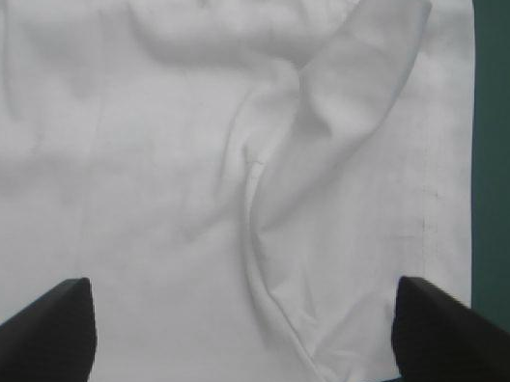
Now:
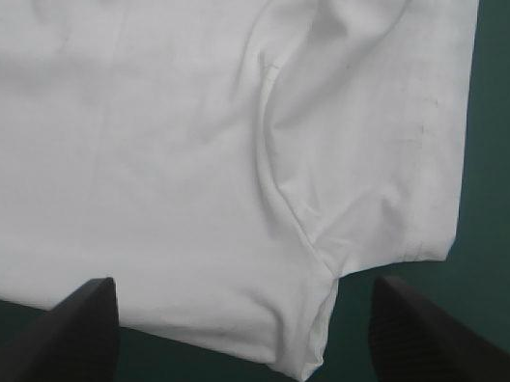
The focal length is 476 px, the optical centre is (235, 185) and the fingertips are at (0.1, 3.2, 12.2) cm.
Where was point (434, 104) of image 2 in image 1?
[434, 197]
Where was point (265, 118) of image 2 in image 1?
[251, 218]
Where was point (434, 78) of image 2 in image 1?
[432, 168]
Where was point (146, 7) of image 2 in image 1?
[123, 100]
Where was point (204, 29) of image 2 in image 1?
[184, 122]
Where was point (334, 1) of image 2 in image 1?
[316, 98]
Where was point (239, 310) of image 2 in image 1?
out of view
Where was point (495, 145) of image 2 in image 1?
[506, 240]
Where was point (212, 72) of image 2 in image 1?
[194, 167]
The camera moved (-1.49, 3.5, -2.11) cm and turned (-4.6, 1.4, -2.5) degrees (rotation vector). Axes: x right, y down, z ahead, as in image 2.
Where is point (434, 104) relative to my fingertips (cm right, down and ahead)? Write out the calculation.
In image 1: (434, 197)
Lens distortion: small
Without the rotation = (434, 197) rotated by (4.6, -1.4, 2.5) degrees = (421, 167)
Disparity in y = 167 - 104 = 63 px
Pixels from centre = 167 - 185 = -18 px
Depth = (focal length * move down - pixels from centre * move ahead) / disparity = (476 * 3.5 - (-18) * (-2.11)) / 63 = (1666 - 37.98) / 63 = 1628.02 / 63 = 25.8 cm
Right of the camera = (x - centre x) * depth / focal length = (434 - 235) * 25.8 / 476 = 10.8 cm
Down from the camera = (y - centre y) * depth / focal length = (104 - 185) * 25.8 / 476 = -4.4 cm
Offset = (right, down, depth) - fingertips = (10.8, -4.4, 25.8) - (0.1, 3.2, 12.2) = (10.7, -7.6, 13.6) cm
Is that point where the fingertips would close? no
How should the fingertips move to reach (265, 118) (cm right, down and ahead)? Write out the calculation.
In image 1: (251, 218)
Lens distortion: small
Without the rotation = (251, 218) rotated by (4.6, -1.4, 2.5) degrees = (239, 180)
Disparity in y = 180 - 118 = 62 px
Pixels from centre = 180 - 185 = -5 px
Depth = (focal length * move down - pixels from centre * move ahead) / disparity = (476 * 3.5 - (-5) * (-2.11)) / 62 = (1666 - 10.55) / 62 = 1655.45 / 62 = 26.7 cm
Right of the camera = (x - centre x) * depth / focal length = (265 - 235) * 26.7 / 476 = 1.7 cm
Down from the camera = (y - centre y) * depth / focal length = (118 - 185) * 26.7 / 476 = -3.8 cm
Offset = (right, down, depth) - fingertips = (1.7, -3.8, 26.7) - (0.1, 3.2, 12.2) = (1.6, -7.0, 14.5) cm
Is that point where the fingertips would close? no
